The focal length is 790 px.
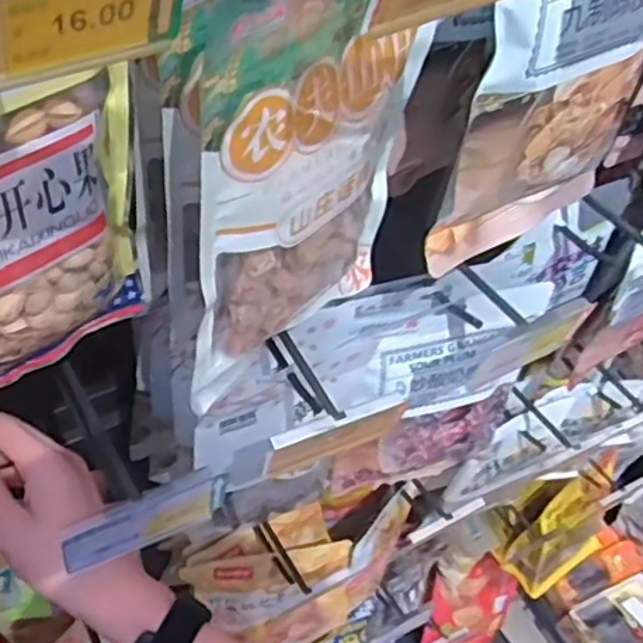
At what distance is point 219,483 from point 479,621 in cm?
124.8

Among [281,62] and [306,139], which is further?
[306,139]

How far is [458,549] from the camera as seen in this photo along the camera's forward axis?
114.8 centimetres

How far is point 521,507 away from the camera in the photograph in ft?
3.920

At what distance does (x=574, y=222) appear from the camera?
25.65 inches

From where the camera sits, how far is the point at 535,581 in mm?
1295

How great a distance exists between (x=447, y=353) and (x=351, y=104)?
0.279 metres

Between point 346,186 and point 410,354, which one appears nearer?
point 346,186

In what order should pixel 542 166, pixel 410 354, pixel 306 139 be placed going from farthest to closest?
pixel 410 354
pixel 542 166
pixel 306 139

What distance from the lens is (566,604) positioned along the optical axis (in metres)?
1.595

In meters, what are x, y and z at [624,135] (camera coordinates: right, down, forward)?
(0.203, -0.125, 0.565)

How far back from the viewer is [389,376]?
22.92 inches

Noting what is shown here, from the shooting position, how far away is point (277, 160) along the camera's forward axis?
0.323 meters

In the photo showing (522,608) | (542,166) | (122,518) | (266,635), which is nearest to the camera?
(122,518)

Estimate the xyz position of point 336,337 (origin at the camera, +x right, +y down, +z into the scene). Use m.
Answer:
(0.009, 0.012, 0.554)

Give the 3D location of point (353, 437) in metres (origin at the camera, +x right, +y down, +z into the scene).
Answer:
(0.017, 0.066, 0.447)

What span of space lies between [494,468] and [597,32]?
556mm

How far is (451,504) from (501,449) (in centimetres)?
8.4

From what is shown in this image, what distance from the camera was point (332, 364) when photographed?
1.705 feet

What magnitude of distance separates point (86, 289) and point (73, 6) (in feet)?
0.689

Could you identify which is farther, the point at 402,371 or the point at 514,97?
the point at 402,371

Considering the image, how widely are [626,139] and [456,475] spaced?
44.5 cm

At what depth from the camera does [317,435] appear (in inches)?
17.03
